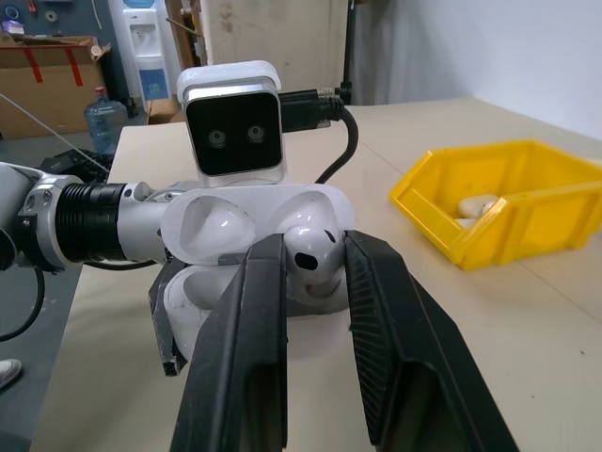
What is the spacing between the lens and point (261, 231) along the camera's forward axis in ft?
0.361

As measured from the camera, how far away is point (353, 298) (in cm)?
8.3

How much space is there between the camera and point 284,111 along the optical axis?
17.6 cm

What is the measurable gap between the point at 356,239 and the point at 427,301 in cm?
2.6

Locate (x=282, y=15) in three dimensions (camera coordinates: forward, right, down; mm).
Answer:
(1029, -37, -586)

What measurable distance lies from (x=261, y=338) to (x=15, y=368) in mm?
1278

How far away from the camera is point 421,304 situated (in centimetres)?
6.8

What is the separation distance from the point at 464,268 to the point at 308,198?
26.7 centimetres

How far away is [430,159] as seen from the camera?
1.235 feet

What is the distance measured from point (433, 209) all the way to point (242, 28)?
0.903m

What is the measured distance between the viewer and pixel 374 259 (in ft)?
0.256

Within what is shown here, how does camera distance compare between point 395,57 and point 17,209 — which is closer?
point 17,209

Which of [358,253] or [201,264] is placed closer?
[358,253]

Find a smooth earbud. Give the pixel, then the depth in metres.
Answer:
(306, 255), 0.094 metres

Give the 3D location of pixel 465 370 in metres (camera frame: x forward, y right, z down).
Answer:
(0.059, 0.027, 0.023)

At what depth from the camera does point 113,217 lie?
0.780ft

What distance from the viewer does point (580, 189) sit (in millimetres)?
306

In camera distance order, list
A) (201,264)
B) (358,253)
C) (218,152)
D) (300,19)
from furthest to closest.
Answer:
1. (300,19)
2. (218,152)
3. (201,264)
4. (358,253)
